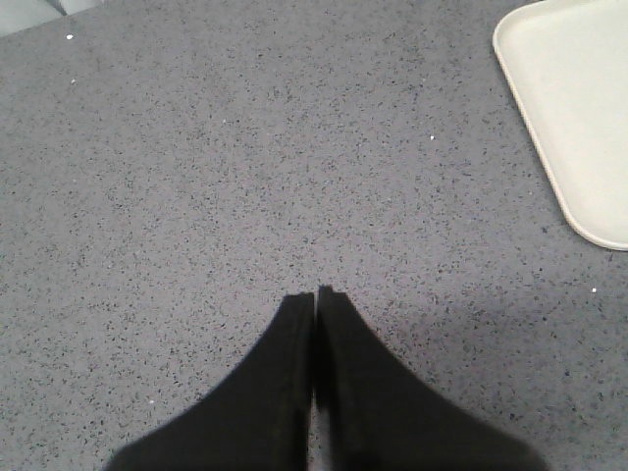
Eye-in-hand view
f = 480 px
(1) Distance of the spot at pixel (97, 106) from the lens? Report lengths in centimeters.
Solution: 49.8 cm.
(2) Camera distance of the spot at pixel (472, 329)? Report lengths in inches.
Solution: 12.1 in.
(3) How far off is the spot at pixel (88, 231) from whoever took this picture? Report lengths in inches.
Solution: 16.8 in.
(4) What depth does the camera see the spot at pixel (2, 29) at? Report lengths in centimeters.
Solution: 59.6 cm.
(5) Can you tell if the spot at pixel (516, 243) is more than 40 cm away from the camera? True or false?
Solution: False.
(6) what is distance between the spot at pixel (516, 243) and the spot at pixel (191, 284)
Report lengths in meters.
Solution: 0.239 m.
